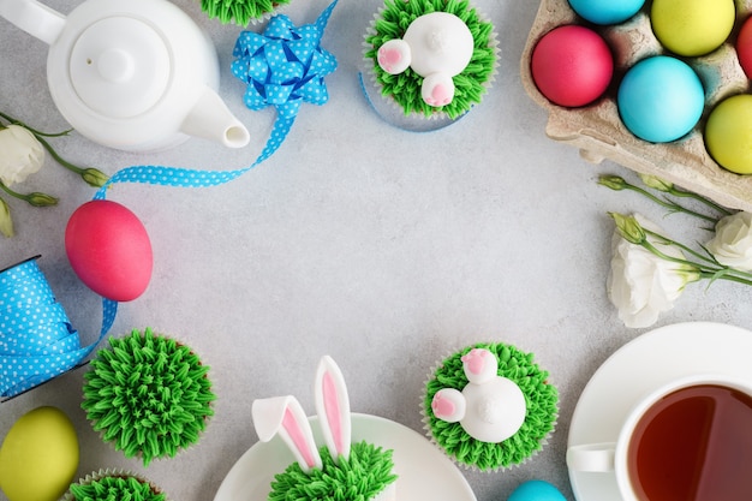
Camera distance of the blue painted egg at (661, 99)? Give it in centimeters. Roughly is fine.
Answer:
approx. 63 centimeters
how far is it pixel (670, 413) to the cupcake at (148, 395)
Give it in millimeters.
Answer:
approx. 279 millimeters
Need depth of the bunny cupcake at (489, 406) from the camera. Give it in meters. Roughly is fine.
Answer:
approx. 0.64 meters
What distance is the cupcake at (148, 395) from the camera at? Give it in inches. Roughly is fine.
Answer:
approx. 26 inches
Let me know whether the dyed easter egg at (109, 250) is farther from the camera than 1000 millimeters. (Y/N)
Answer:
N
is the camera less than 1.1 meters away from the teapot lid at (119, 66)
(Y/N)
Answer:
Y
